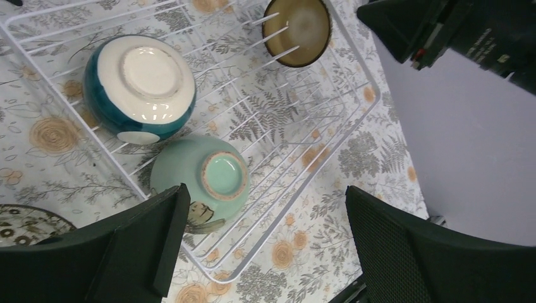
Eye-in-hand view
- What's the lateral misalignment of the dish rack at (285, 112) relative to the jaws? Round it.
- 0.03m right
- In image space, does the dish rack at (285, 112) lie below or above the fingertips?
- above
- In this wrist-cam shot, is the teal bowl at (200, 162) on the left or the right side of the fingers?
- left
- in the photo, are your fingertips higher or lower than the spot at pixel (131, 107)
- lower
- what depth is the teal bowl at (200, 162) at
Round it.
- 0.28m
